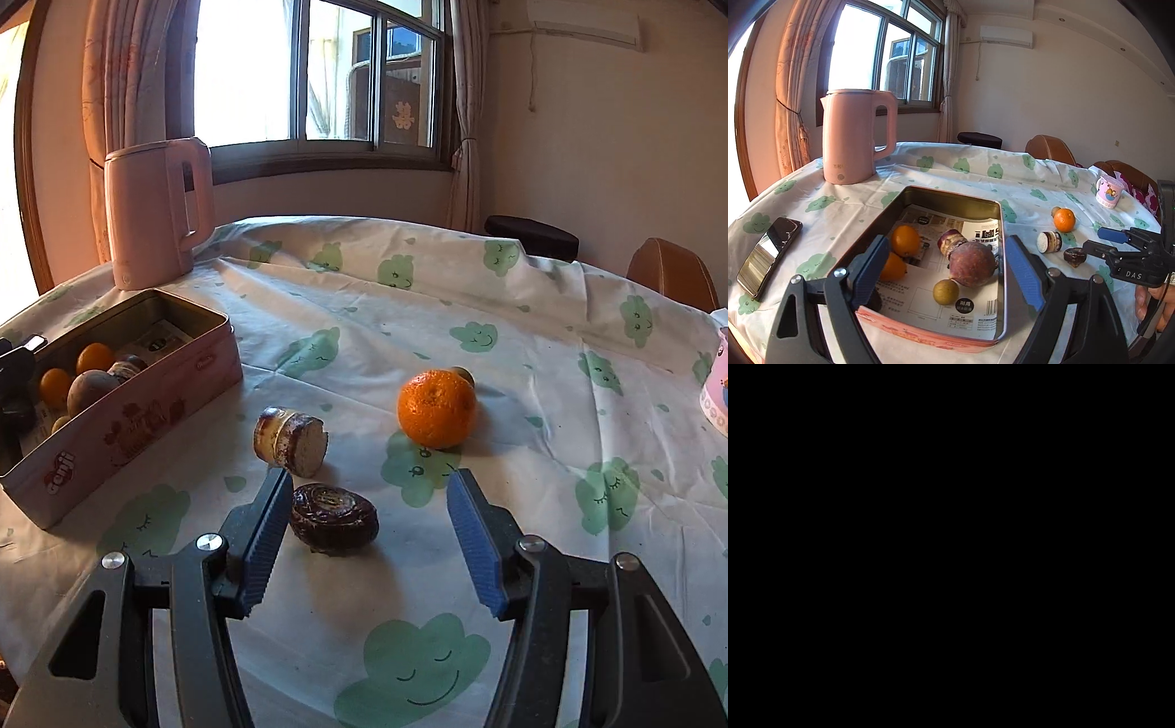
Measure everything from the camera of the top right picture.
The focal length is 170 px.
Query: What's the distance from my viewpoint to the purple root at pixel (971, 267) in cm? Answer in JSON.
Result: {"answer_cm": 14.5}
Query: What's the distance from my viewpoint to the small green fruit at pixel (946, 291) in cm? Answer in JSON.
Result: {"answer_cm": 13.9}
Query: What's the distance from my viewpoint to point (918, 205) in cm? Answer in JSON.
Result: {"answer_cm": 28.4}
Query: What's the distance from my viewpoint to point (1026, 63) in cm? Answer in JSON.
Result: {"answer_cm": 178.5}
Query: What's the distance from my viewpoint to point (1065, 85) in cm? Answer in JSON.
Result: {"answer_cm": 168.3}
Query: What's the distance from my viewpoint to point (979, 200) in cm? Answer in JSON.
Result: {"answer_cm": 25.5}
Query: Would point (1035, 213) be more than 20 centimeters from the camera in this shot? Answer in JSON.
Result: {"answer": true}
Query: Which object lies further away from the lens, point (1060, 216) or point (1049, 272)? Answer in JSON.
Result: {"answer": "point (1060, 216)"}
